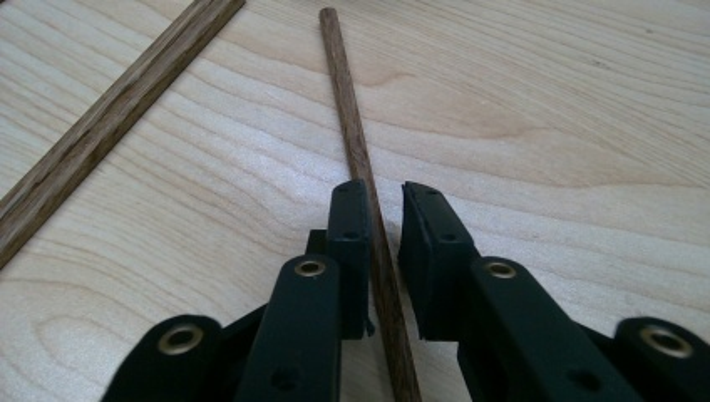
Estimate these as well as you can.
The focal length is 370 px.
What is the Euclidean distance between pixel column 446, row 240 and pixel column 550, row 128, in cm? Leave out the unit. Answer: 8.9
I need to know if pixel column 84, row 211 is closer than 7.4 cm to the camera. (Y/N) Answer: N.
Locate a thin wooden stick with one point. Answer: column 360, row 164
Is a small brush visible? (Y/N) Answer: N.
